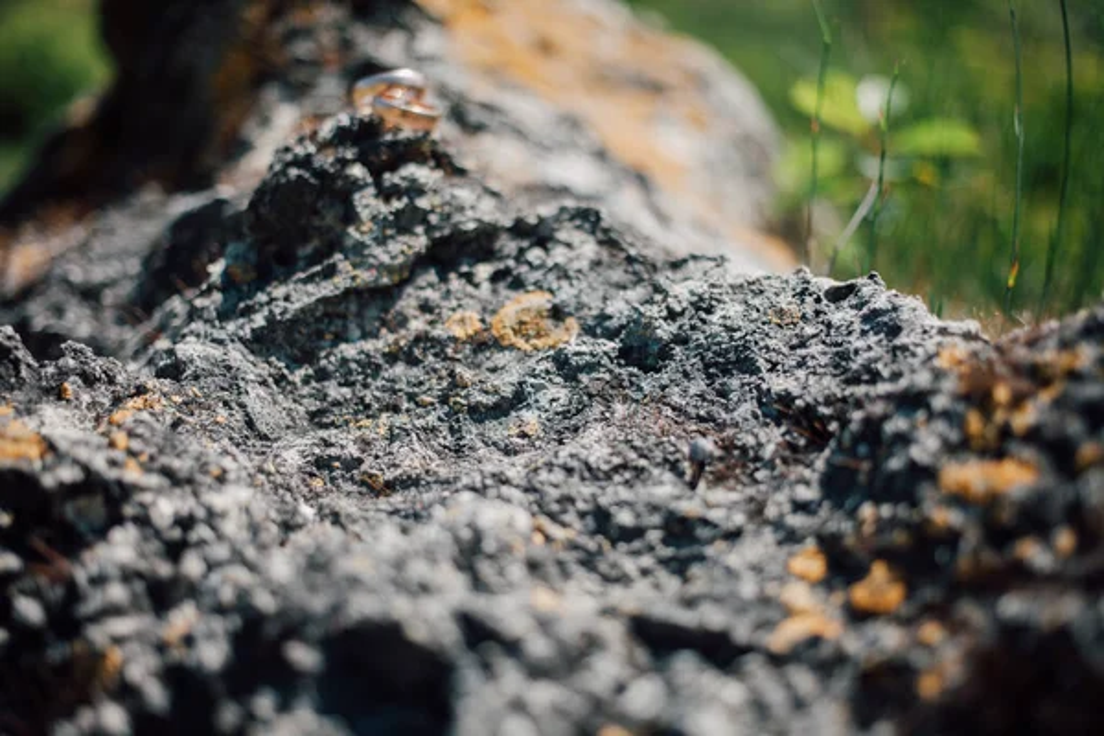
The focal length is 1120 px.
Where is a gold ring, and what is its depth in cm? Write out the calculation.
Position in the image: (389, 85)
Opposite edges: (354, 94), (424, 78)
Size in the image = √((424 - 354)² + (94 - 78)²) = 72 px
Real size ≈ 2.1 cm
Distance = focal length · real size / size in the image = 1120 · 2.1 / 72 = 32.7 cm
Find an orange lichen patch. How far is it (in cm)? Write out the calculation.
Position in the image: (985, 479)
Opposite edges: (939, 483), (1038, 471)
Size in the image = √((1038 - 939)² + (483 - 471)²) = 100 px
Real size ≈ 1.9 cm
Distance = focal length · real size / size in the image = 1120 · 1.9 / 100 = 21.3 cm
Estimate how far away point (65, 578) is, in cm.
23.1
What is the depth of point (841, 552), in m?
0.22
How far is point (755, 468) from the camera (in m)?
0.25
